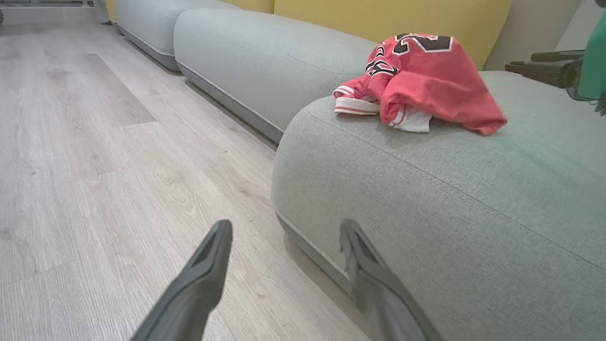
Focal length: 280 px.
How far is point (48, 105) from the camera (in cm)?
113.4
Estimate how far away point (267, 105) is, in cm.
94.8
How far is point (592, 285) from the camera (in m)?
0.27
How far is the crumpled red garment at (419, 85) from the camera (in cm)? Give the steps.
Real span: about 14.1 cm
Endpoints: (418, 133), (422, 34)
Apparent span = sqrt((422 - 418)^2 + (133 - 34)^2) = 99 px
Distance = focal length * real span / apparent span = 280 * 14.1 / 99 = 39.9 cm
